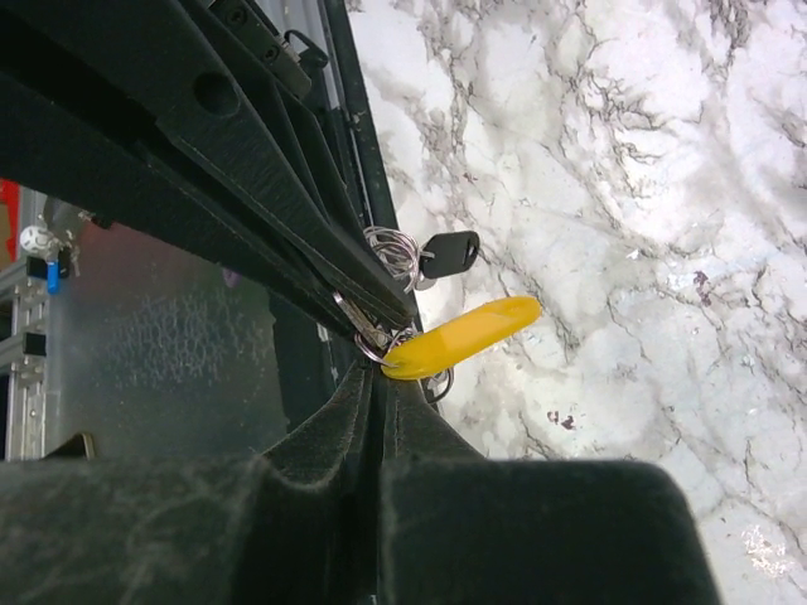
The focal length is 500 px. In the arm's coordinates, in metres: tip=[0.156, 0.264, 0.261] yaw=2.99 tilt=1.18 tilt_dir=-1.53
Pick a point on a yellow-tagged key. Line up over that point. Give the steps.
Yellow-tagged key: pixel (433, 352)
Spot straight below the gripper: (542, 410)
Error right in the picture ≈ 0.020 m, ignoring height (the point only appears left of the landing spot because of the viewpoint)
Error up in the picture ≈ 0.002 m
Picture right, in the arm's axes = (cos(yaw), sin(yaw)) = (cos(2.99), sin(2.99)) = (-0.989, 0.151)
Picture up, in the arm's axes = (-sin(yaw), cos(yaw)) = (-0.151, -0.989)
Move = error right × picture right + error up × picture up = 0.020 × (-0.989, 0.151) + 0.002 × (-0.151, -0.989) = (-0.020, 0.001) m
Target = tip + move = (0.156, 0.264) + (-0.020, 0.001) = (0.136, 0.265) m
Distance to move = √((-0.020)² + 0.001²) = 0.02002 m
Already lined up (within 0.02 m)? 0.02002 ≥ 0.02, so no
